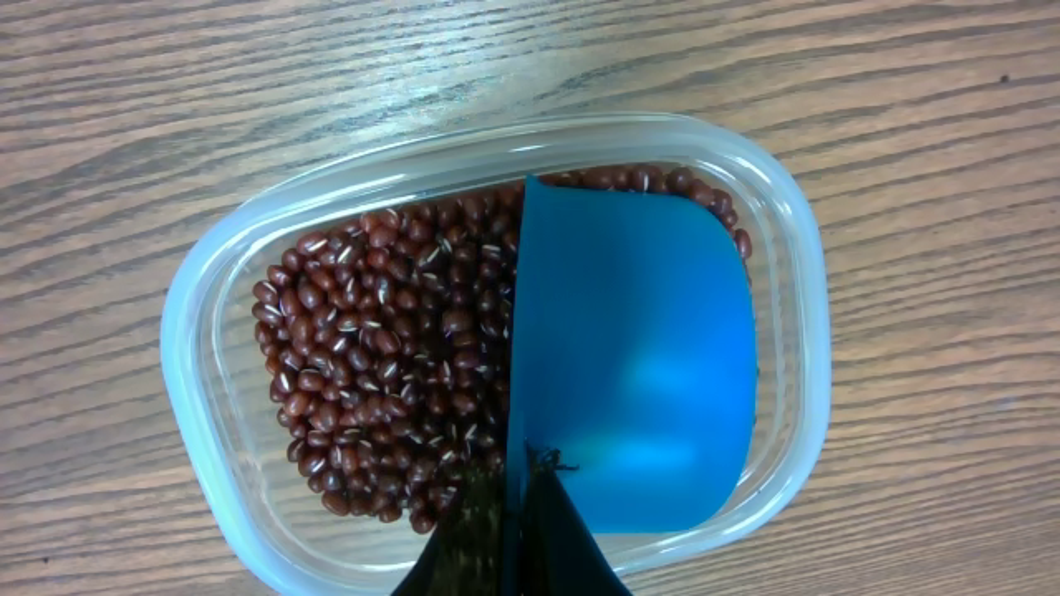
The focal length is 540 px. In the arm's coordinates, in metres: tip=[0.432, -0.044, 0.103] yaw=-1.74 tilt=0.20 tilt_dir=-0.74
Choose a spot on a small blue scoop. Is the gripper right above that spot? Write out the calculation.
Small blue scoop: pixel (638, 363)
Where the gripper would land: (504, 374)
Gap right in the picture: about 0.024 m
Gap up in the picture: about 0.018 m
Picture right, in the arm's axes = (cos(yaw), sin(yaw)) = (cos(-1.74), sin(-1.74)) = (-0.168, -0.986)
Picture up, in the arm's axes = (-sin(yaw), cos(yaw)) = (0.986, -0.168)
Move = gap right * picture right + gap up * picture up = 0.024 * (-0.168, -0.986) + 0.018 * (0.986, -0.168) = (0.014, -0.027) m
New position = tip + move = (0.432, -0.044) + (0.014, -0.027) = (0.446, -0.071) m
Length of the move = sqrt(0.014^2 + (-0.027)^2) = 0.030 m
Lined up (within 0.02 m)? 0.030 >= 0.02, so no
